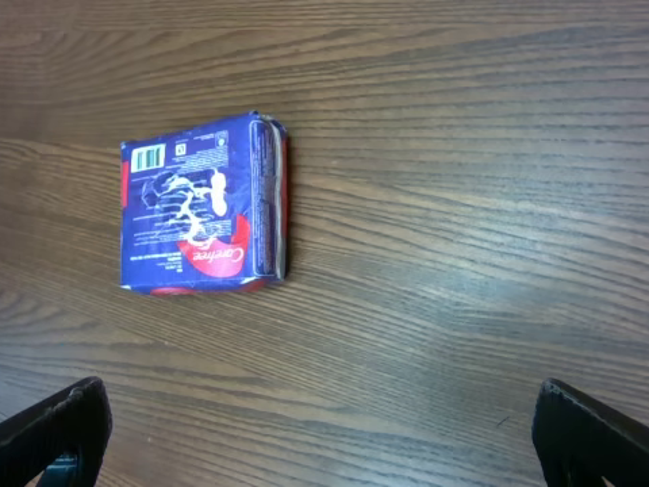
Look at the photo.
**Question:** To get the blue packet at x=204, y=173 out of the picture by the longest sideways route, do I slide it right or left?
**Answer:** right

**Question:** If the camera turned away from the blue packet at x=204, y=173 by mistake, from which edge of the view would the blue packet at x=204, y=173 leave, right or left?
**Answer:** left

